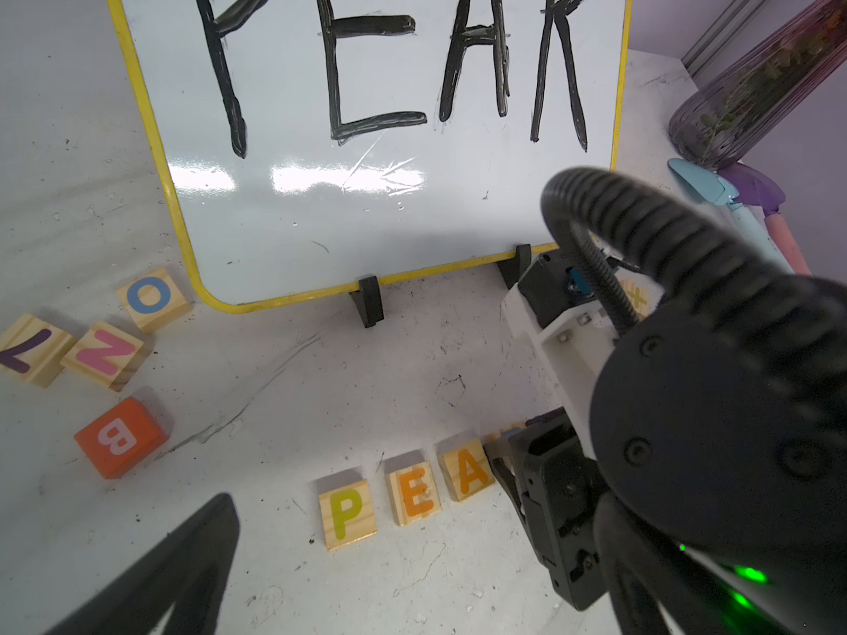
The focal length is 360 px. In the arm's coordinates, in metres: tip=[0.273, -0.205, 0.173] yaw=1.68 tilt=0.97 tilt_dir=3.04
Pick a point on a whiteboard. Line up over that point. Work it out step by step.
Whiteboard: at (315, 212)
Going straight down, the gripper lands at: (355, 510)
Error right in the picture: about -0.045 m
Error up in the picture: about 0.165 m
Picture right, in the arm's axes = (cos(yaw), sin(yaw)) = (cos(1.68), sin(1.68)) = (-0.109, 0.994)
Picture up, in the arm's axes = (-sin(yaw), cos(yaw)) = (-0.994, -0.109)
Move = error right * picture right + error up * picture up = -0.045 * (-0.109, 0.994) + 0.165 * (-0.994, -0.109) = (-0.159, -0.063) m
New position = tip + move = (0.273, -0.205) + (-0.159, -0.063) = (0.114, -0.268) m
Distance to move = sqrt((-0.159)^2 + (-0.063)^2) = 0.171 m
Lined up to begin with (within 0.02 m)? 0.171 >= 0.02, so no
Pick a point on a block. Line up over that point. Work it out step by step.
Block: at (29, 349)
Going straight down, the gripper lands at: (355, 510)
Error right in the picture: about -0.188 m
Error up in the picture: about 0.077 m
Picture right, in the arm's axes = (cos(yaw), sin(yaw)) = (cos(1.68), sin(1.68)) = (-0.109, 0.994)
Picture up, in the arm's axes = (-sin(yaw), cos(yaw)) = (-0.994, -0.109)
Move = error right * picture right + error up * picture up = -0.188 * (-0.109, 0.994) + 0.077 * (-0.994, -0.109) = (-0.056, -0.195) m
New position = tip + move = (0.273, -0.205) + (-0.056, -0.195) = (0.217, -0.400) m
Distance to move = sqrt((-0.056)^2 + (-0.195)^2) = 0.203 m
Lined up to begin with (within 0.02 m)? 0.203 >= 0.02, so no
